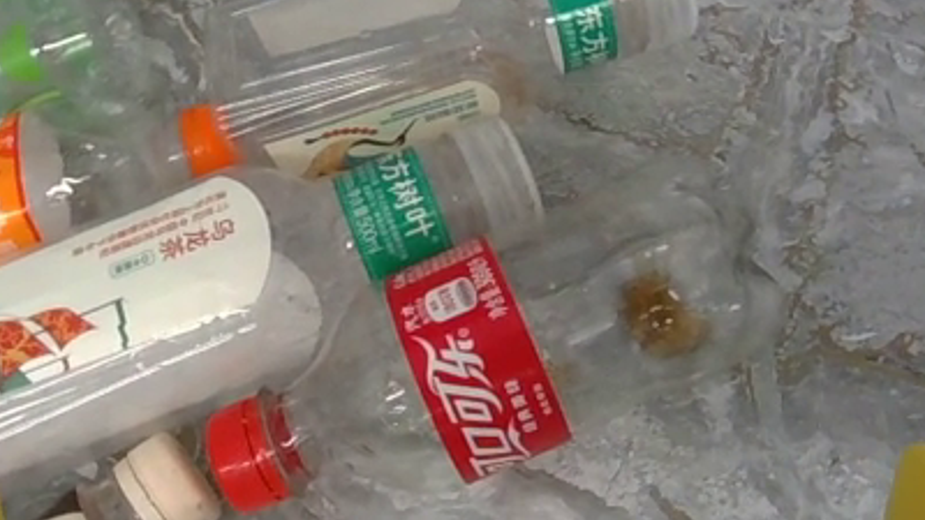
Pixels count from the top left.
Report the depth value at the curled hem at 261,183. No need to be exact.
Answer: no curled hem in view
Locate the red-labelled bottle and estimate the distance from the camera (m).
Answer: 479,354, 0.23 m
